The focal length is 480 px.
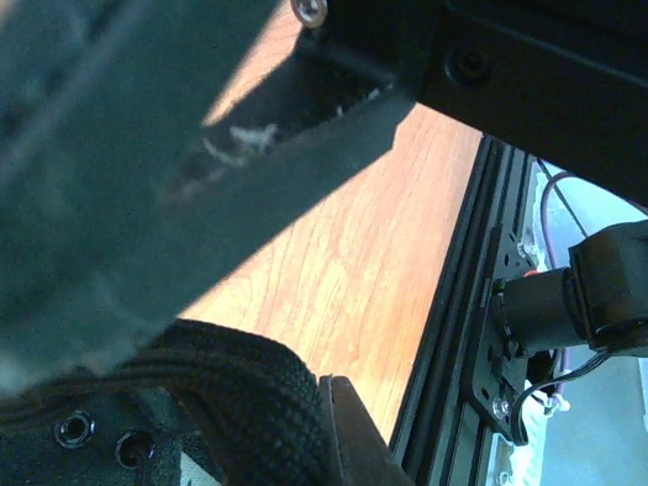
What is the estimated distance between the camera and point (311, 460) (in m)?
0.064

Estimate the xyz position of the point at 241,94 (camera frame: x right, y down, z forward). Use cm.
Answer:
(-5.0, -8.9, 28.6)

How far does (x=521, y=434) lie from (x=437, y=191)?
20.4 centimetres

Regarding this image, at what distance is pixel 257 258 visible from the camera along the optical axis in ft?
0.847

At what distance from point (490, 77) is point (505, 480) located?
1.177 feet

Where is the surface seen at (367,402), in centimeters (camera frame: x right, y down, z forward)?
(2.5, 9.3, 28.4)

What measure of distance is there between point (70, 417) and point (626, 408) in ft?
2.121

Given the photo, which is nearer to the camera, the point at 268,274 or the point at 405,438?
the point at 268,274

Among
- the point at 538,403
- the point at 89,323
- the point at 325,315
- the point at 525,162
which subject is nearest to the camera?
the point at 89,323

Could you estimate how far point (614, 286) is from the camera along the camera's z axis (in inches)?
12.97

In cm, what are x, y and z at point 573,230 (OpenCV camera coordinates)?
(33.7, -1.8, 65.5)

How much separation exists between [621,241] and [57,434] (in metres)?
0.348

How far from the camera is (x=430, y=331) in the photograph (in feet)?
1.155

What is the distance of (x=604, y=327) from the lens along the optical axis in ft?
1.093

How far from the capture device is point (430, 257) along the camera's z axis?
382mm

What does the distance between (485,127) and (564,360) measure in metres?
0.437

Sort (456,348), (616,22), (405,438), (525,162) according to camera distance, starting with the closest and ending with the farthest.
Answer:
(616,22), (405,438), (456,348), (525,162)

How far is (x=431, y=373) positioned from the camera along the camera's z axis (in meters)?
0.340

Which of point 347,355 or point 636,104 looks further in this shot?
point 347,355

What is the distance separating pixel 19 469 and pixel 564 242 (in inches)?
24.63

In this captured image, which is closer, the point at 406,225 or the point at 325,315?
the point at 325,315

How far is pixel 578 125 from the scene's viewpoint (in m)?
0.072

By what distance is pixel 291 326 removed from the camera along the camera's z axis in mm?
261
